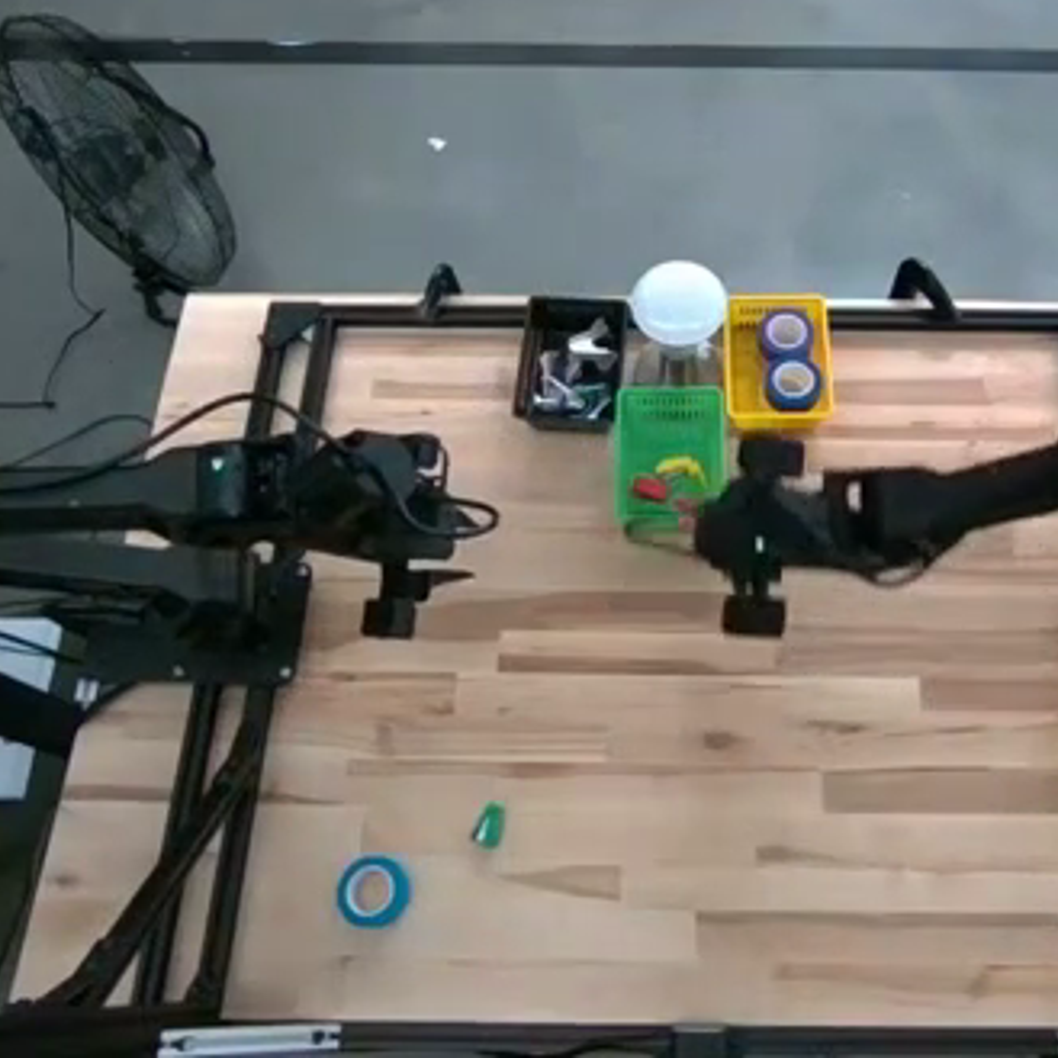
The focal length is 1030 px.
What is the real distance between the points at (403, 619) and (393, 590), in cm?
3.6
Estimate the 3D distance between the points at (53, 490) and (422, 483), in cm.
26.2
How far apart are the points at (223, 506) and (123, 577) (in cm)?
18.2
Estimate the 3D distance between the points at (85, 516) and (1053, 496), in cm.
69.1
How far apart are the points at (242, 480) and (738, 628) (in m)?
0.43
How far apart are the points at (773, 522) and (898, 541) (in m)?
0.10
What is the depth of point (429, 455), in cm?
90.3
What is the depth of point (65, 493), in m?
0.73
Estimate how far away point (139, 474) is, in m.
0.75
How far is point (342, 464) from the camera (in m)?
0.76
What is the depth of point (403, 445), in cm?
90.8
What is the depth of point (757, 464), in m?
0.93
